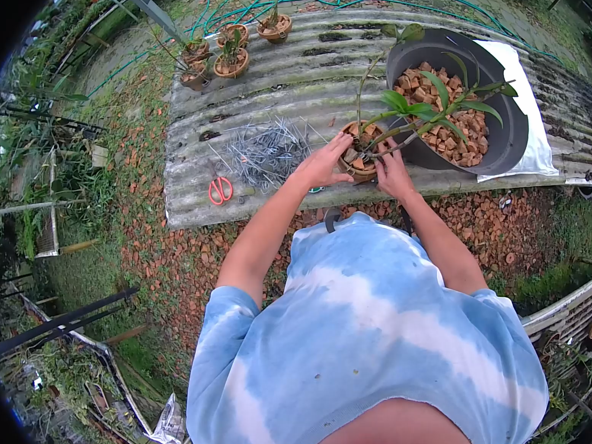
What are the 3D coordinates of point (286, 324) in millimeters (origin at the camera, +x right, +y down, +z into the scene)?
(-12, 111, 240)

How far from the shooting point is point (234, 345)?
23.6 centimetres

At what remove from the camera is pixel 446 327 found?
18.0 cm

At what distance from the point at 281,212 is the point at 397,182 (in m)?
0.280

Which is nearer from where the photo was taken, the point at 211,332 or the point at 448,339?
the point at 448,339

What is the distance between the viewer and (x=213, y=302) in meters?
0.311

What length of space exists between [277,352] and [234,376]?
0.057m

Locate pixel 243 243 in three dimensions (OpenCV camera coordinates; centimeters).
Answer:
(-8.9, 3.5, 38.7)

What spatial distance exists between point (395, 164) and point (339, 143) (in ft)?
0.479

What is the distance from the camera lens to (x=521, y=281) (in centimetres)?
105.2

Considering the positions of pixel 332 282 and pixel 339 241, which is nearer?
pixel 332 282

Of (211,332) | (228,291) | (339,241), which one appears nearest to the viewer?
(211,332)

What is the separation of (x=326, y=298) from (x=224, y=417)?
6.98 inches

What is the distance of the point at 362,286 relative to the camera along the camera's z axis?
26.8 centimetres

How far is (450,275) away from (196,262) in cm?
153.4

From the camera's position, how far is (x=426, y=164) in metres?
0.725

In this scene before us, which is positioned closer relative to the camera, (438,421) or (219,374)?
(438,421)

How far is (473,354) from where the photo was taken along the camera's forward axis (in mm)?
149

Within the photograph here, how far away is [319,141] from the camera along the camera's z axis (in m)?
0.811

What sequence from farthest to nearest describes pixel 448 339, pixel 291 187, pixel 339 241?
pixel 291 187, pixel 339 241, pixel 448 339

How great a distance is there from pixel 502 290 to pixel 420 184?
3.906ft

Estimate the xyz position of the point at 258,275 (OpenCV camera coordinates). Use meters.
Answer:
(-0.064, 0.090, 0.384)

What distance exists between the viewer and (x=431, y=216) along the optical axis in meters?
0.442
